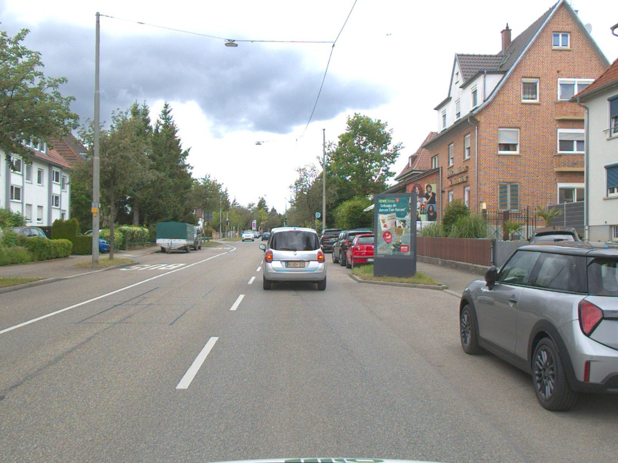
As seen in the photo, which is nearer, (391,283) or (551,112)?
(391,283)

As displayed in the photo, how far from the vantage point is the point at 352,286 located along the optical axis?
16984 millimetres

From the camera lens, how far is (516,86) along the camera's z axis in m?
36.9

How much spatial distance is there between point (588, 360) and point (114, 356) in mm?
5197

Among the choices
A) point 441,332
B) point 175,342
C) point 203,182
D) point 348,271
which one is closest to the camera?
point 175,342

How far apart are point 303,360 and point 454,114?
39.1 meters

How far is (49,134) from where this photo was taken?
17872mm

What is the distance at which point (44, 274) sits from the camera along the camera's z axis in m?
20.9

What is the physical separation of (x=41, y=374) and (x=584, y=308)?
210 inches

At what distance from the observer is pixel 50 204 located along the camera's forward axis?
49480mm

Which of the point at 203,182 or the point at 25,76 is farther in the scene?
the point at 203,182

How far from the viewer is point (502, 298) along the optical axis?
274 inches

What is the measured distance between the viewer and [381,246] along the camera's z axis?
1968 cm

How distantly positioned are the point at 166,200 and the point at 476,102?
3338cm

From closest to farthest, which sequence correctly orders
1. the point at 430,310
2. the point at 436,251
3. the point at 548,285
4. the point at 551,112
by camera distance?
the point at 548,285 → the point at 430,310 → the point at 436,251 → the point at 551,112

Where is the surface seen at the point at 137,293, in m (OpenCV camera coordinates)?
(-4.16, 1.44, 15.09)

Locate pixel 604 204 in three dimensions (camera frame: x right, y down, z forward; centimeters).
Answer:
(1327, -117, 2813)

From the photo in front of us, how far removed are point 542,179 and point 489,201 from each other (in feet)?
11.1

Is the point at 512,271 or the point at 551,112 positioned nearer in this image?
the point at 512,271

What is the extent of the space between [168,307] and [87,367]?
5439 millimetres

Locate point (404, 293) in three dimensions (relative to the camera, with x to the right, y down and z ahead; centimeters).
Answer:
(240, 148, 1560)

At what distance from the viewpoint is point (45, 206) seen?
48.6 m

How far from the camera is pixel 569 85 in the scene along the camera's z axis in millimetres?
37186
